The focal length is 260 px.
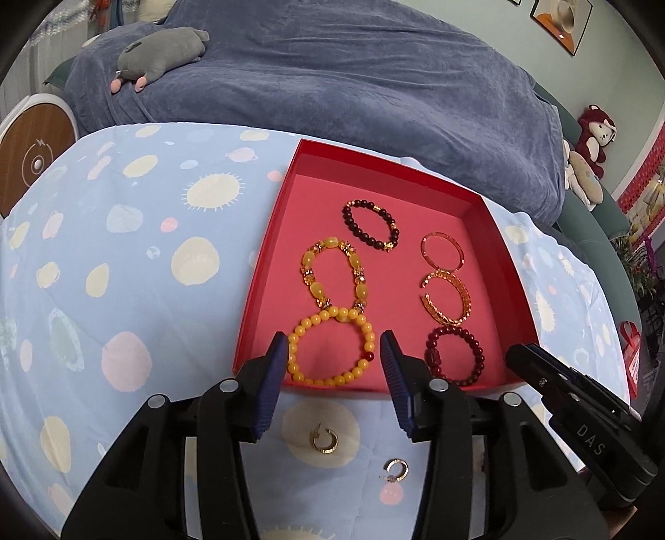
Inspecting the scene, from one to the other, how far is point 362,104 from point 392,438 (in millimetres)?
825

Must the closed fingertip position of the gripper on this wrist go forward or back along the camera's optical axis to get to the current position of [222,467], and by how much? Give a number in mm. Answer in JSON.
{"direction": "back", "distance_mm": 87}

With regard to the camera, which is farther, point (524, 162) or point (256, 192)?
point (524, 162)

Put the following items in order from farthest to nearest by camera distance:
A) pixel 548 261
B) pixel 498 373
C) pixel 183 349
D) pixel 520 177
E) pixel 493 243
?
pixel 520 177 → pixel 548 261 → pixel 493 243 → pixel 498 373 → pixel 183 349

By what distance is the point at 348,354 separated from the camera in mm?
180

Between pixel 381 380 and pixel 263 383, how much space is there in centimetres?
11.7

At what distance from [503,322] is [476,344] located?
48 millimetres

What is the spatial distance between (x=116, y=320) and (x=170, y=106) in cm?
80.3

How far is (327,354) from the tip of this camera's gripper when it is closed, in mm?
53

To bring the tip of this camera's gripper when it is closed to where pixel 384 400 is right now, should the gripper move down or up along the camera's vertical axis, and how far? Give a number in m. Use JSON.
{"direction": "down", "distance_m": 0.060}

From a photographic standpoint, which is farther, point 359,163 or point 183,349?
point 359,163

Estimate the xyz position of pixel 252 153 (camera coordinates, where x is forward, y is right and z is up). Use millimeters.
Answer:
(303, -106, 155)

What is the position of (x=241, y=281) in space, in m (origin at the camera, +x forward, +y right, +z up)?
(0.195, -0.073, -0.009)

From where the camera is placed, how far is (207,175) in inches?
10.22

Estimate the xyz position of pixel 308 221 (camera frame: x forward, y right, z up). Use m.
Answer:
(0.248, -0.024, 0.048)

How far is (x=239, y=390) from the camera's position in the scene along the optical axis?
7.4cm

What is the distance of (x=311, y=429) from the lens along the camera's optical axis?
0.144 meters

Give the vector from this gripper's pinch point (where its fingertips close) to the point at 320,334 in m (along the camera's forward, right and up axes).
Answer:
(0.054, -0.009, -0.013)

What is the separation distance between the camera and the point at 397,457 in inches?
5.55

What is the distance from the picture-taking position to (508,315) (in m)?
0.215

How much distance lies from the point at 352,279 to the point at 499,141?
1116 millimetres

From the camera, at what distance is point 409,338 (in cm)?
20.0

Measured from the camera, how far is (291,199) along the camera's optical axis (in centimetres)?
26.0

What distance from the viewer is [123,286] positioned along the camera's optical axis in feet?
0.528

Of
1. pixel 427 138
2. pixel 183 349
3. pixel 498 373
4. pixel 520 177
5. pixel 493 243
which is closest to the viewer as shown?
pixel 183 349

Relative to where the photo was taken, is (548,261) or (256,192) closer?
(256,192)

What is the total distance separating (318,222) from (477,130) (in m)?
1.019
